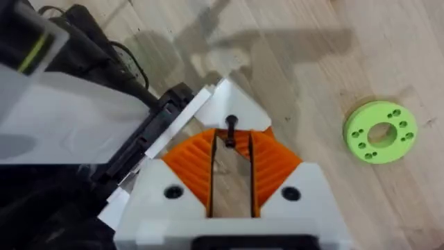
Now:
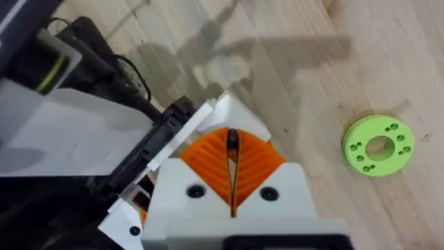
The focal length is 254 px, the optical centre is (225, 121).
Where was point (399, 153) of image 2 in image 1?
[402, 139]
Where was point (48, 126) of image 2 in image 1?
[41, 111]
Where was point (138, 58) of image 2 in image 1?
[135, 47]
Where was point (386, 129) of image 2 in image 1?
[389, 115]
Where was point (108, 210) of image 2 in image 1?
[107, 200]
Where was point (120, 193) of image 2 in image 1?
[119, 182]
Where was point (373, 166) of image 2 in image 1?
[375, 153]
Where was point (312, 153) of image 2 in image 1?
[313, 142]
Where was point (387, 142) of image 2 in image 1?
[389, 129]
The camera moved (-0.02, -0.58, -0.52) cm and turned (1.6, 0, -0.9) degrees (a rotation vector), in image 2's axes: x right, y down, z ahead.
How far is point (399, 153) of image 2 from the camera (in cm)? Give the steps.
In image 1: (402, 139)
Lens distortion: small
Corrected for the turn = (402, 139) rotated by (-1.6, 0, 0.9) degrees = (402, 149)
Disparity in y = 149 - 153 = -4 px, too small to triangulate
Depth by eye ≈ 35.3 cm
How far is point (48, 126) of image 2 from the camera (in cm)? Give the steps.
In image 1: (41, 111)
Lens distortion: small
Corrected for the turn = (41, 111) rotated by (-1.6, 0, 0.9) degrees = (41, 115)
Disparity in y = 115 - 126 = -11 px
Pixels from centre = 115 - 121 = -6 px
Depth = (focal length · move down - pixels from centre · move ahead) / disparity = (254 · (-0.58) - (-6) · (-0.52)) / (-11) = (-147.32 - 3.12) / (-11) = -150.44 / (-11) = 13.7 cm
